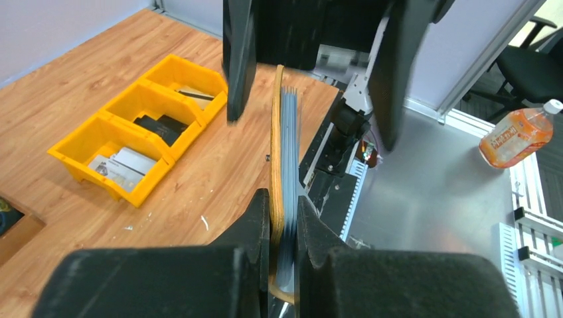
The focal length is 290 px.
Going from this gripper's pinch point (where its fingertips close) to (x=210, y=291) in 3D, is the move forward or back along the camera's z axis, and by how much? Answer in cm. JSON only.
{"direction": "back", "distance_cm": 11.5}

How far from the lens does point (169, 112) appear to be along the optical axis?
2.209 ft

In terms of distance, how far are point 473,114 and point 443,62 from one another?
185.4 centimetres

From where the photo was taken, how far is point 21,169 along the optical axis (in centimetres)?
56.0

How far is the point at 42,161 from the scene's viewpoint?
577 mm

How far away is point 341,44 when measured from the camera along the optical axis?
189 mm

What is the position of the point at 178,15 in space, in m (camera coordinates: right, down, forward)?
(-0.387, -0.524, 1.015)

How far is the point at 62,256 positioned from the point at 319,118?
62.3cm

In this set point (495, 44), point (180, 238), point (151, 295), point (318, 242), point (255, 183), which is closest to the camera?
point (151, 295)

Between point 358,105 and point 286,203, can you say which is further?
point 358,105

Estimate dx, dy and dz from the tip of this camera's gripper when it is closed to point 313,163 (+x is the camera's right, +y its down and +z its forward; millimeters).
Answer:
(64, -14, 541)

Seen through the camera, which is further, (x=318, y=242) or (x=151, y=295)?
(x=318, y=242)

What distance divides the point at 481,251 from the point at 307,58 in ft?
2.186

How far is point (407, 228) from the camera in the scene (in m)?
0.629

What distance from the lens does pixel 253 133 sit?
2.340ft

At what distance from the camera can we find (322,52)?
7.45 inches

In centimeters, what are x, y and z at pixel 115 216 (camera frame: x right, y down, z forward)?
(-32.4, 10.3, 53.9)

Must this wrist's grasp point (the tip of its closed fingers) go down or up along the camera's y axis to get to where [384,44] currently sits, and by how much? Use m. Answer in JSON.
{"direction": "up", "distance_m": 0.083}

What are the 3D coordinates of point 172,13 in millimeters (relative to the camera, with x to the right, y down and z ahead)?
(-409, -532, 1017)

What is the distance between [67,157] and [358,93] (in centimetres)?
55.9

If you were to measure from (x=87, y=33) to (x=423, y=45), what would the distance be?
37.14 inches

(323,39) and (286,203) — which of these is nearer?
(286,203)

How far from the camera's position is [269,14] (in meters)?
0.171

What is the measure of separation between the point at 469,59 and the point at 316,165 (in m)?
0.506

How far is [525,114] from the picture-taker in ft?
2.256

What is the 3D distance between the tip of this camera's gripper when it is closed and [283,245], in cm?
4.2

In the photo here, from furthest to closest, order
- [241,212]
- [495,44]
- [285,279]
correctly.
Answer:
[495,44], [241,212], [285,279]
